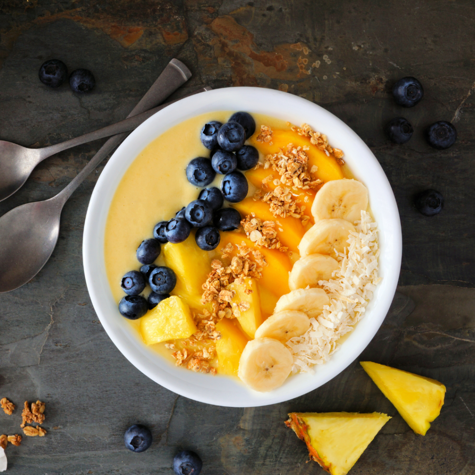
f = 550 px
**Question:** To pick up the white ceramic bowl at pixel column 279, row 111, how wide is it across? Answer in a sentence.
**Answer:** Side to side, the width of the white ceramic bowl at pixel column 279, row 111 is about 16.4 cm.

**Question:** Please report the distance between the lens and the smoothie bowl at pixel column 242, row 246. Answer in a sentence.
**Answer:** From the viewpoint of this photo, the smoothie bowl at pixel column 242, row 246 is 28.3 cm away.

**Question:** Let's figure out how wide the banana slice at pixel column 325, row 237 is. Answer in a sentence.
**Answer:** Measured across, the banana slice at pixel column 325, row 237 comes to 3.0 cm.

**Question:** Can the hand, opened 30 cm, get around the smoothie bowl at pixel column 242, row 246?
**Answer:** yes

